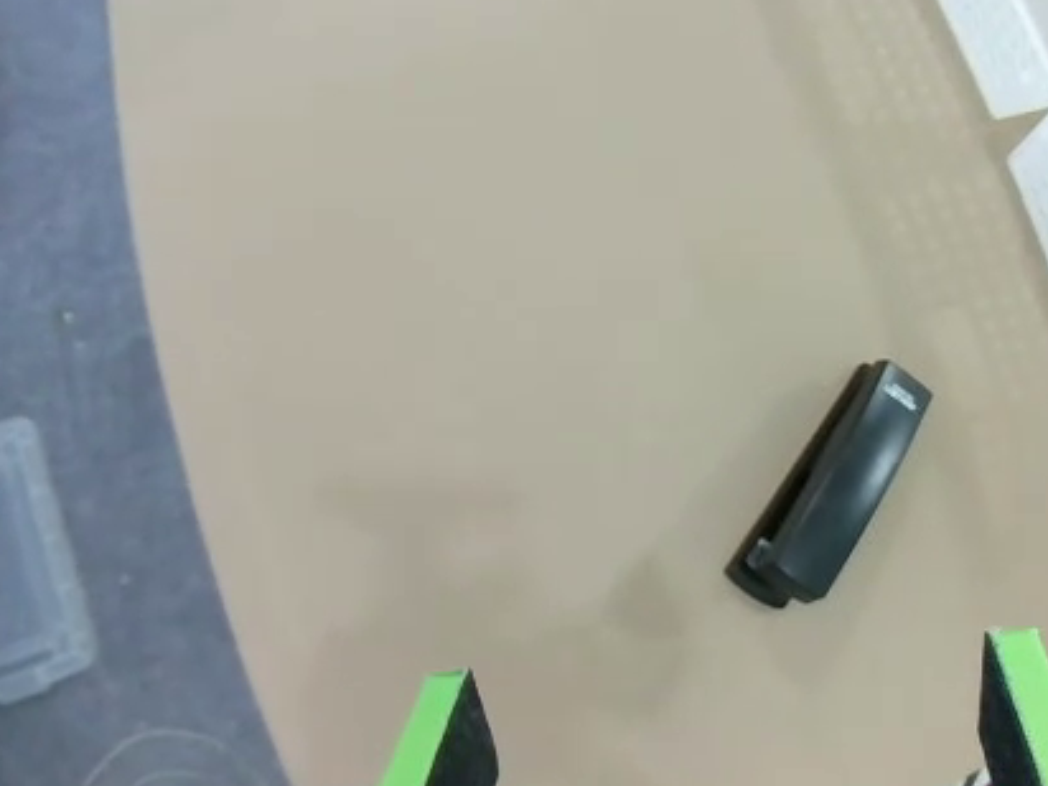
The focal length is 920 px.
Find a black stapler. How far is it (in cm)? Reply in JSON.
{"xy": [810, 527], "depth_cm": 37.2}
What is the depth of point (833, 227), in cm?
44.0
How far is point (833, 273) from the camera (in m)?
0.437
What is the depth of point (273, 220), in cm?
40.3
